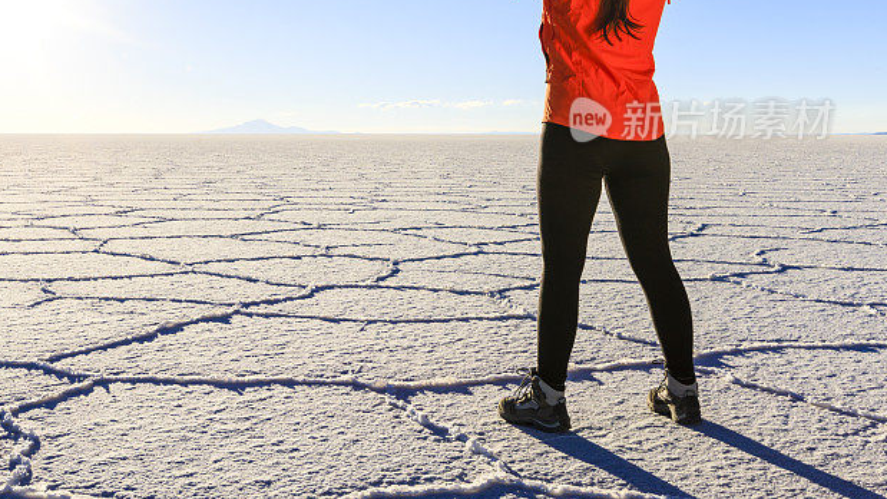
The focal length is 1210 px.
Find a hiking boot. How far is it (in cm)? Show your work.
Pixel: (536, 406)
Endpoints: (505, 396), (568, 417)
Span in pixels = √((568 - 505)² + (417 - 396)²) = 66 px
True span ≈ 19.7 cm
Depth = focal length × true span / span in pixels = 1210 × 19.7 / 66 = 361.2 cm
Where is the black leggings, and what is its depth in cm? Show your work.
Pixel: (635, 227)
Endpoints: (595, 138), (672, 376)
Span in pixels = √((672 - 595)² + (376 - 138)²) = 250 px
True span ≈ 74.5 cm
Depth = focal length × true span / span in pixels = 1210 × 74.5 / 250 = 360.6 cm
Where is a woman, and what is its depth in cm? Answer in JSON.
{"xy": [601, 105], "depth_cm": 357.5}
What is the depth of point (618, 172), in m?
3.616
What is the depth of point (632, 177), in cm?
360.8
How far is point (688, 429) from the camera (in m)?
3.601
